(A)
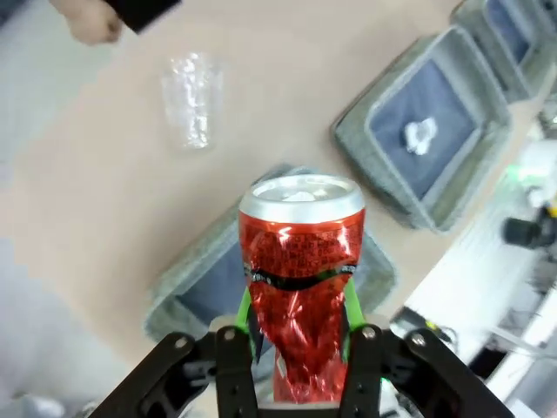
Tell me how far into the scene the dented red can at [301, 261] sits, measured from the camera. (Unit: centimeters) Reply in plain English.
11.4 centimetres from the camera.
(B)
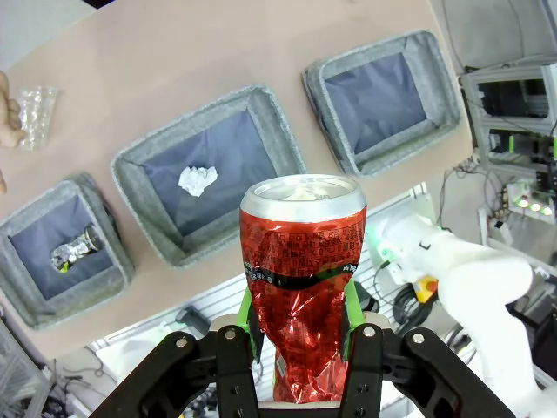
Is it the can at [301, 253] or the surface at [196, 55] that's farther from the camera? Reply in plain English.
The surface at [196, 55] is further.
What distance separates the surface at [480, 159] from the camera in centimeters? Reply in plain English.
That's 180.7 centimetres.
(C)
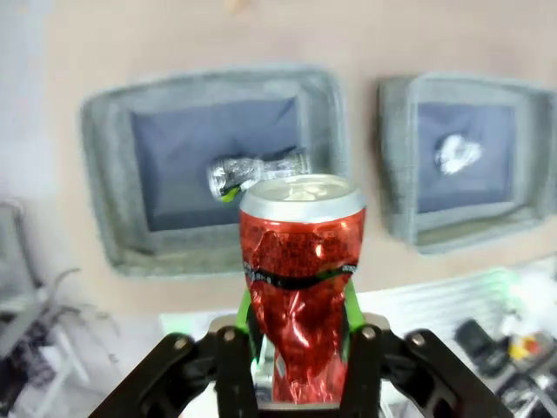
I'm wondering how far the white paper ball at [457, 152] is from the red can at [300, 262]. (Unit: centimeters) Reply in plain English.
Just about 36.4 centimetres.
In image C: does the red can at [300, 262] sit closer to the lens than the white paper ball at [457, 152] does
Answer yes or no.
Yes
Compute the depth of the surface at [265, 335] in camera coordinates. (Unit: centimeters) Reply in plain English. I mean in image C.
About 13.1 centimetres from the camera.
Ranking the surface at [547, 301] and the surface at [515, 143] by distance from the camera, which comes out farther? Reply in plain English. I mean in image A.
Farther: the surface at [547, 301]
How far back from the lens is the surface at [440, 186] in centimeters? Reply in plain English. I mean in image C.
I'd say 41.3 centimetres.
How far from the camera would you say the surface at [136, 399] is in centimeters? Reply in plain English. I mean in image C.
It's roughly 7.6 centimetres from the lens.
